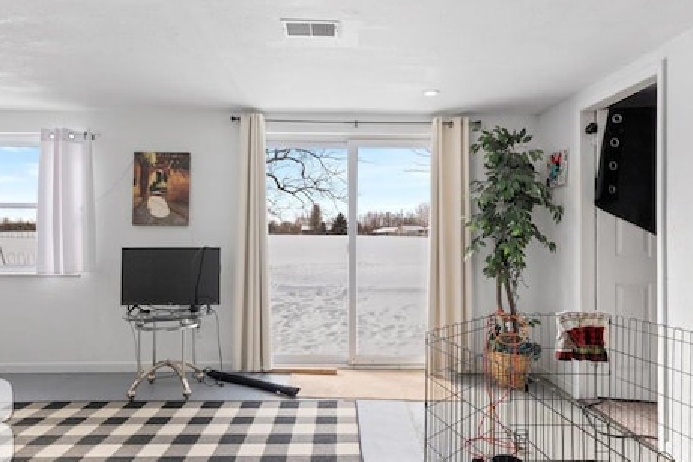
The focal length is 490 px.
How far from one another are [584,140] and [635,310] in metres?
1.33

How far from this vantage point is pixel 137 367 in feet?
13.4

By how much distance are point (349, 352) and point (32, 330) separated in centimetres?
276

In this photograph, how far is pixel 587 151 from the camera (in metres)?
3.60

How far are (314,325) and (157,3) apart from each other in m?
2.93

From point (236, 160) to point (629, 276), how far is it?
3.29m

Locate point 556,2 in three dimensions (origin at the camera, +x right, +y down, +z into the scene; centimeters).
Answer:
(96, -104, 222)

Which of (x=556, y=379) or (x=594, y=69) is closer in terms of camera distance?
(x=594, y=69)

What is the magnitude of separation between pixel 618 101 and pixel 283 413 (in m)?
3.15

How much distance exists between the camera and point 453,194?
420cm

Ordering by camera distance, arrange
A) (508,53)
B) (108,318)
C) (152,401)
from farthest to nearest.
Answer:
1. (108,318)
2. (152,401)
3. (508,53)

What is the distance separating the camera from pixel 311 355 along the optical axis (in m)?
4.40

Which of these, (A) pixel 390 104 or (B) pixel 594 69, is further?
(A) pixel 390 104

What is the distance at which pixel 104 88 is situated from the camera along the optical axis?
3.61 m

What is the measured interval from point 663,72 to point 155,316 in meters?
3.67

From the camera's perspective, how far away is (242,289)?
412 centimetres

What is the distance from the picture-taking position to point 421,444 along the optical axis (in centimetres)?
285

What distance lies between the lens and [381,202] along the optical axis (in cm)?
444

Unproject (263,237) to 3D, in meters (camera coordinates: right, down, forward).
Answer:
(-0.71, 0.05, 4.16)

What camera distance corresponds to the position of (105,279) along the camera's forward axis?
14.0 ft

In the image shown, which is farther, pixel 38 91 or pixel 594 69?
pixel 38 91

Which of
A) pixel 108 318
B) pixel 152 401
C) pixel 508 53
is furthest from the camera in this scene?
pixel 108 318

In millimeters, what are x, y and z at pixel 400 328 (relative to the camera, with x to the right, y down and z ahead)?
(491, 888, 4397)
